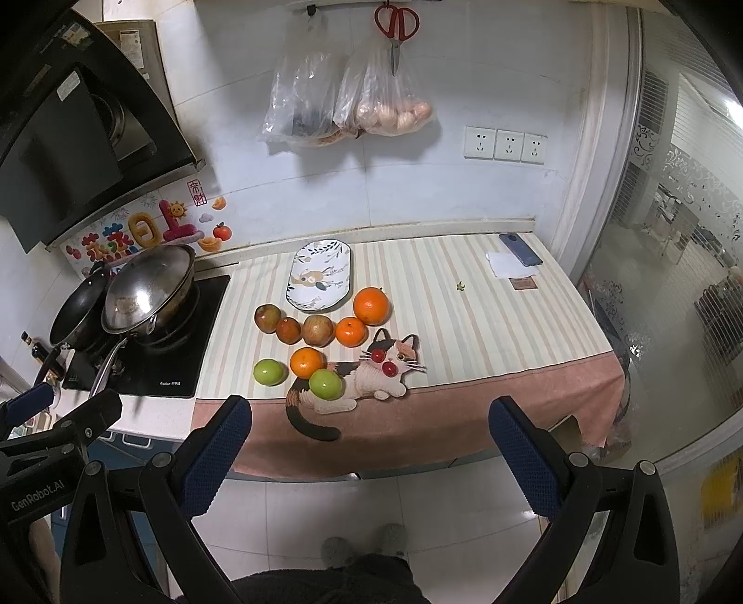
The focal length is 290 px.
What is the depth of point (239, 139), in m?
0.554
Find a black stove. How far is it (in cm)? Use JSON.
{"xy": [161, 364], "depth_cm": 58.7}
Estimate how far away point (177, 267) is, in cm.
59.3
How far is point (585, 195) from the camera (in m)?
0.576
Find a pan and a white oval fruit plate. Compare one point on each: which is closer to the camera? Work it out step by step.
Pan: at (148, 290), depth ≈ 51.8 cm
White oval fruit plate: at (318, 284), depth ≈ 72.1 cm
Comparison: 51.8 < 72.1
Closer to the camera: pan
